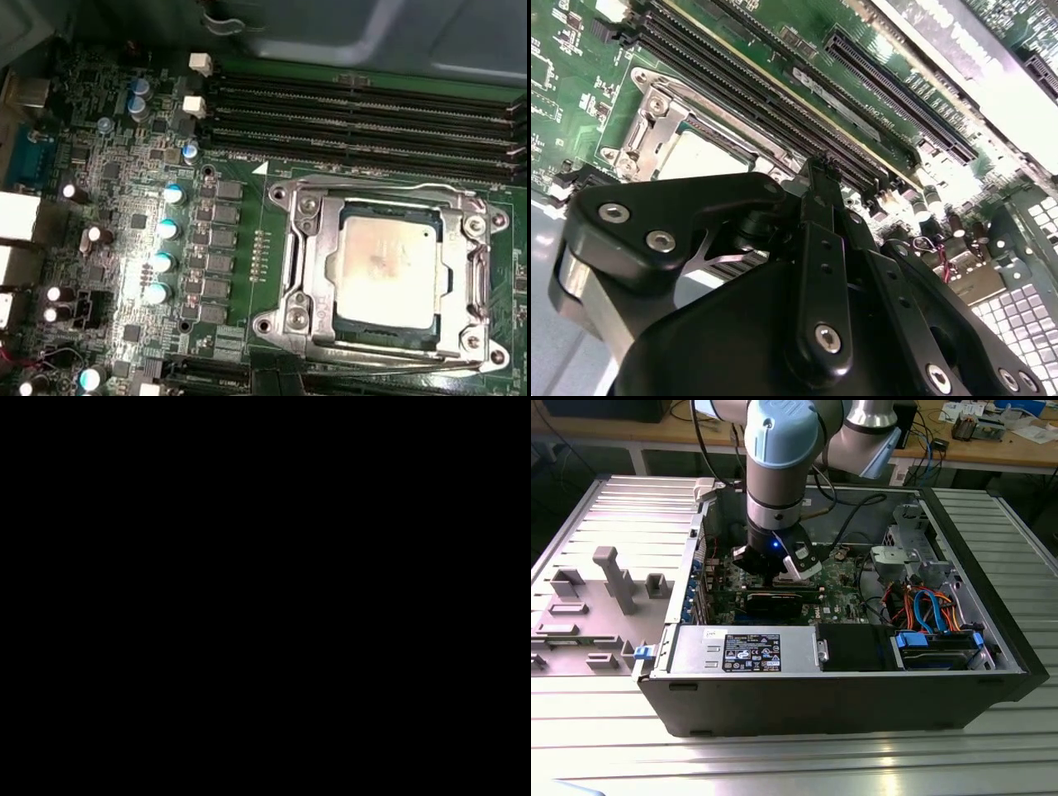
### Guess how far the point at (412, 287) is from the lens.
It's roughly 18.1 centimetres from the lens.

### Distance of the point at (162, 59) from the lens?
It's 20.6 centimetres away.

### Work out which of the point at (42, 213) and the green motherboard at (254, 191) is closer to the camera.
The point at (42, 213), I think.

